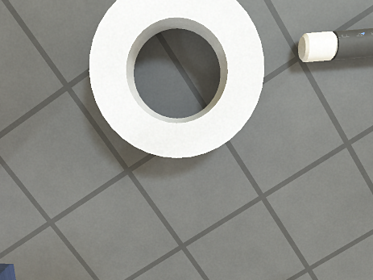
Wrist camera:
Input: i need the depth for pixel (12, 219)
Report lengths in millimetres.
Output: 133 mm
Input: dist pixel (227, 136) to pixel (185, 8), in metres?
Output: 0.04 m
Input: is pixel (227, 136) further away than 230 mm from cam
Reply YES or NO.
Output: NO
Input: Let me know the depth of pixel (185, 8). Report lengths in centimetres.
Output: 11 cm
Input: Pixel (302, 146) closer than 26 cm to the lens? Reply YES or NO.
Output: YES
